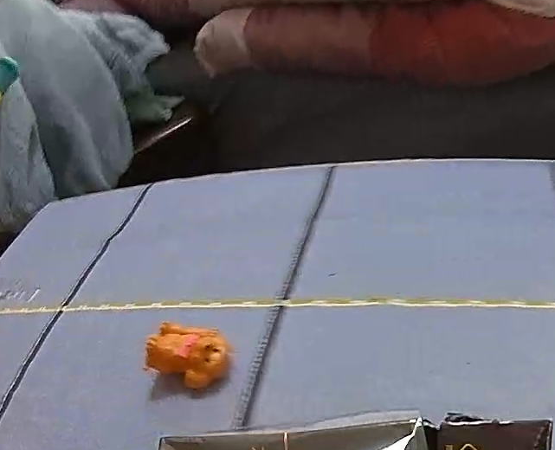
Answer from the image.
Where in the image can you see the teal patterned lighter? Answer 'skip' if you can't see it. skip
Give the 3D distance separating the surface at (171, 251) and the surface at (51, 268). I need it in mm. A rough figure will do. Approximately 113 millimetres
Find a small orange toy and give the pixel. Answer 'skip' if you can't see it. (189, 355)
